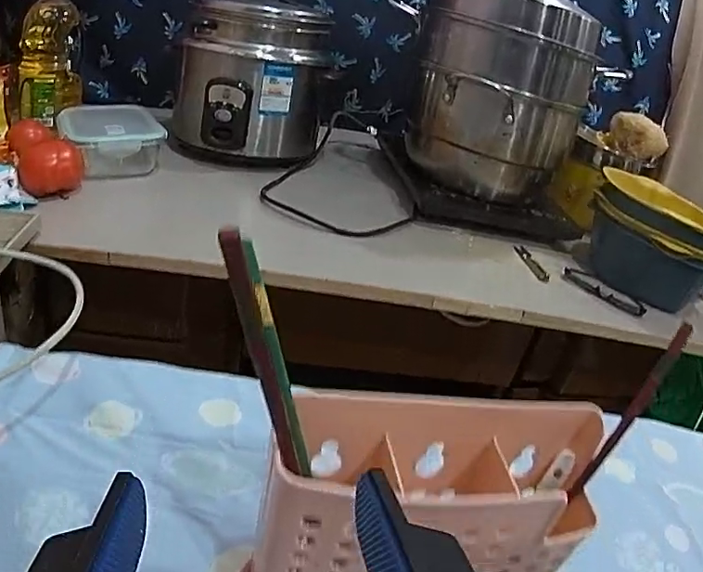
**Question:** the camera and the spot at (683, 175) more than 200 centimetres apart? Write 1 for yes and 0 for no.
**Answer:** 0

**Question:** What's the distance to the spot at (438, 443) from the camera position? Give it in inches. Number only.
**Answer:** 11.8

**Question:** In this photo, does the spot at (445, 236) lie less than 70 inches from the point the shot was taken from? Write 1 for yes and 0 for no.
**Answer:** 1

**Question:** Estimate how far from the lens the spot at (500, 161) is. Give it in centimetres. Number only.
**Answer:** 80.3

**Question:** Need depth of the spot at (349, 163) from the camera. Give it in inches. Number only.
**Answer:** 39.9

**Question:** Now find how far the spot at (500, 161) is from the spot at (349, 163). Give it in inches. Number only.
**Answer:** 12.1

